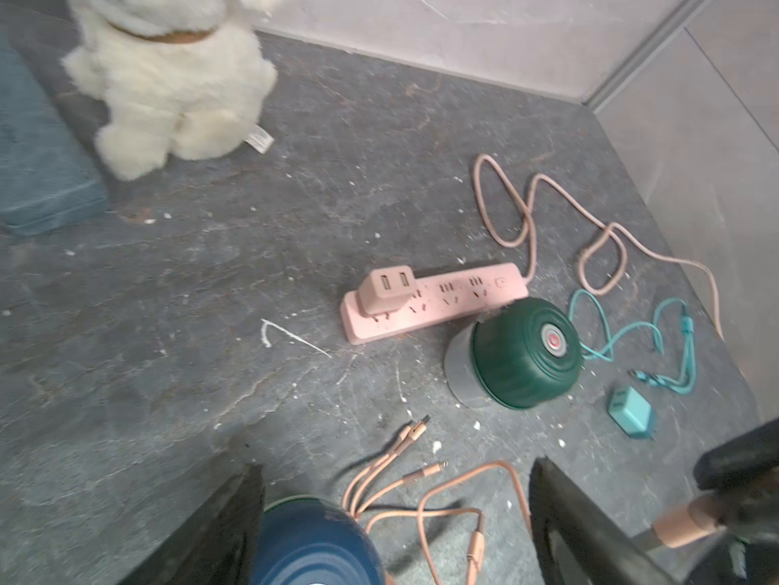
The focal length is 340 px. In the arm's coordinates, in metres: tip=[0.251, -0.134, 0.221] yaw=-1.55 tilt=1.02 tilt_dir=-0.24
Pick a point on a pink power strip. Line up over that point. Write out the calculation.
Pink power strip: pixel (436, 300)
Where the gripper would land: (292, 488)
Offset right in the image ≈ 0.119 m
Offset up in the image ≈ 0.161 m
Image right, in the arm's axes = (cos(yaw), sin(yaw)) = (cos(-1.55), sin(-1.55)) = (0.021, -1.000)
Image up, in the arm's axes = (-sin(yaw), cos(yaw)) = (1.000, 0.021)
Move = offset right · image right + offset up · image up = 0.119 · (0.021, -1.000) + 0.161 · (1.000, 0.021) = (0.163, -0.116) m
New position = tip + move = (0.251, -0.134) + (0.163, -0.116) = (0.414, -0.250) m
Length of the move = √(0.163² + (-0.116)²) = 0.200 m
Lined up before moving (within 0.02 m)? 0.200 ≥ 0.02, so no
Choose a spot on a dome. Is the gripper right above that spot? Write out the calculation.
Dome: pixel (312, 559)
Where the gripper would land: (292, 488)
Offset right in the image ≈ -0.003 m
Offset up in the image ≈ -0.029 m
Image right, in the arm's axes = (cos(yaw), sin(yaw)) = (cos(-1.55), sin(-1.55)) = (0.021, -1.000)
Image up, in the arm's axes = (-sin(yaw), cos(yaw)) = (1.000, 0.021)
Move = offset right · image right + offset up · image up = -0.003 · (0.021, -1.000) + (-0.029) · (1.000, 0.021) = (-0.029, 0.002) m
New position = tip + move = (0.251, -0.134) + (-0.029, 0.002) = (0.222, -0.132) m
Length of the move = √((-0.029)² + 0.002²) = 0.029 m
Lined up (within 0.02 m)? 0.029 ≥ 0.02, so no
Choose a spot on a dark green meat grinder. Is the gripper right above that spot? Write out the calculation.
Dark green meat grinder: pixel (517, 354)
Where the gripper would land: (292, 488)
Offset right in the image ≈ 0.146 m
Offset up in the image ≈ 0.086 m
Image right, in the arm's axes = (cos(yaw), sin(yaw)) = (cos(-1.55), sin(-1.55)) = (0.021, -1.000)
Image up, in the arm's axes = (-sin(yaw), cos(yaw)) = (1.000, 0.021)
Move = offset right · image right + offset up · image up = 0.146 · (0.021, -1.000) + 0.086 · (1.000, 0.021) = (0.089, -0.144) m
New position = tip + move = (0.251, -0.134) + (0.089, -0.144) = (0.340, -0.278) m
Length of the move = √(0.089² + (-0.144)²) = 0.169 m
Lined up (within 0.02 m)? 0.169 ≥ 0.02, so no
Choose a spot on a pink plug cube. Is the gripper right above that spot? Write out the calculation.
Pink plug cube: pixel (388, 288)
Where the gripper would land: (292, 488)
Offset right in the image ≈ 0.048 m
Offset up in the image ≈ 0.137 m
Image right, in the arm's axes = (cos(yaw), sin(yaw)) = (cos(-1.55), sin(-1.55)) = (0.021, -1.000)
Image up, in the arm's axes = (-sin(yaw), cos(yaw)) = (1.000, 0.021)
Move = offset right · image right + offset up · image up = 0.048 · (0.021, -1.000) + 0.137 · (1.000, 0.021) = (0.138, -0.045) m
New position = tip + move = (0.251, -0.134) + (0.138, -0.045) = (0.389, -0.179) m
Length of the move = √(0.138² + (-0.045)²) = 0.145 m
Lined up (within 0.02 m)? 0.145 ≥ 0.02, so no
